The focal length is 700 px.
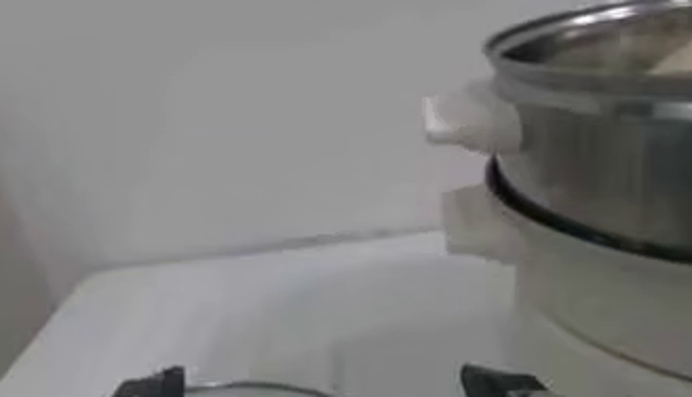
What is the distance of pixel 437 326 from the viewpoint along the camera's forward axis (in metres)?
0.55

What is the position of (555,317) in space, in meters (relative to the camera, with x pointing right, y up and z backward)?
(0.104, -0.060, -0.355)

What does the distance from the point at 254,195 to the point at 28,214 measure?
25.0 centimetres

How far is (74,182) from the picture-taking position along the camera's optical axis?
2.346ft

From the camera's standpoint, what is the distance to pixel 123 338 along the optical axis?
1.915ft

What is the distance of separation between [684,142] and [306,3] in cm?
45.8

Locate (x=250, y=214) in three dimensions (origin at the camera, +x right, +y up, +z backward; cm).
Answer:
(-10.2, -1.7, -72.5)

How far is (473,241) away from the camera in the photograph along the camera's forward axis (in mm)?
376

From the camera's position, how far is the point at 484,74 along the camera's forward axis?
678 millimetres

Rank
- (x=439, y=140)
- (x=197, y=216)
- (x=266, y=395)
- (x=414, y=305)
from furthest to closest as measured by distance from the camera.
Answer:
1. (x=197, y=216)
2. (x=414, y=305)
3. (x=266, y=395)
4. (x=439, y=140)

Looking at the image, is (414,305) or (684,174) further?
(414,305)

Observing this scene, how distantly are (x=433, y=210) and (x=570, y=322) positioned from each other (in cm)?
38.3

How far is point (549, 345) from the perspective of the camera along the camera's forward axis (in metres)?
0.36

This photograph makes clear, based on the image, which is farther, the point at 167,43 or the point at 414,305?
the point at 167,43

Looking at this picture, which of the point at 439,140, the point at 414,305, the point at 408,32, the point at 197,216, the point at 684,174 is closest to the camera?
the point at 684,174

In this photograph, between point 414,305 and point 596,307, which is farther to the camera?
point 414,305

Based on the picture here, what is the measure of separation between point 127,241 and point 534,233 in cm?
51.6

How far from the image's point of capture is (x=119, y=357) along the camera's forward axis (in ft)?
1.83

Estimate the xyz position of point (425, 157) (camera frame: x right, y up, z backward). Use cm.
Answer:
(7.7, 4.1, -70.5)

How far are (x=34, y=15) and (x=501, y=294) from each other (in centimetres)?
51.1

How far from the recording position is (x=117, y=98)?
0.69 m

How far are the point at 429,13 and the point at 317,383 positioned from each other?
361 mm

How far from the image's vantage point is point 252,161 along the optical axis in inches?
27.86
